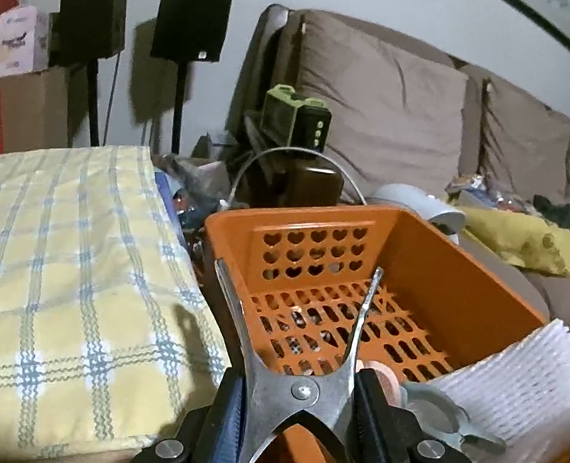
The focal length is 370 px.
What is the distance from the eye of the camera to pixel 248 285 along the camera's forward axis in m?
0.38

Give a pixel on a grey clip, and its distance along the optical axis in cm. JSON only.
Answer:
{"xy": [445, 418], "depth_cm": 20.1}

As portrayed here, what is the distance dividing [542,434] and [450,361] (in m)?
0.15

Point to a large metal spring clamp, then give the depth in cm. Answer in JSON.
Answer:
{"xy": [297, 383], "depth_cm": 10.4}

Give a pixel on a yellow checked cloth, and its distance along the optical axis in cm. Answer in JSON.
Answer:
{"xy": [0, 289], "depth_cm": 14.7}

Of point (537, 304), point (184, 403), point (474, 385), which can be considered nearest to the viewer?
point (184, 403)

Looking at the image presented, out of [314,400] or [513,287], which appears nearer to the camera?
[314,400]

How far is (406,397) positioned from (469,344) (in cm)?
11.8

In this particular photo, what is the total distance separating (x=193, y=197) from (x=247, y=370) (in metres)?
0.59

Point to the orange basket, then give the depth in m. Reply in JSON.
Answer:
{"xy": [451, 263], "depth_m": 0.340}

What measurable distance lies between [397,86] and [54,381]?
1.00m

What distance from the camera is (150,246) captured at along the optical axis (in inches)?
8.17

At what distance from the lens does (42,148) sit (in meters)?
0.65

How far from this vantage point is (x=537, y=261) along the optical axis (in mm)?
754

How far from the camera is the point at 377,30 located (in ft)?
3.22

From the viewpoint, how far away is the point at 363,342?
1.029ft

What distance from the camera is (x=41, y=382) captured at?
106 mm

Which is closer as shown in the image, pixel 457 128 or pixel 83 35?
pixel 83 35

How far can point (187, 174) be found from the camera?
0.72 meters

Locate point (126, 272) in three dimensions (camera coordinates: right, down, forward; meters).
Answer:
(-0.077, 0.018, 0.167)

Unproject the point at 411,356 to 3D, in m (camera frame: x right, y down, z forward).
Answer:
(0.116, 0.112, 0.310)
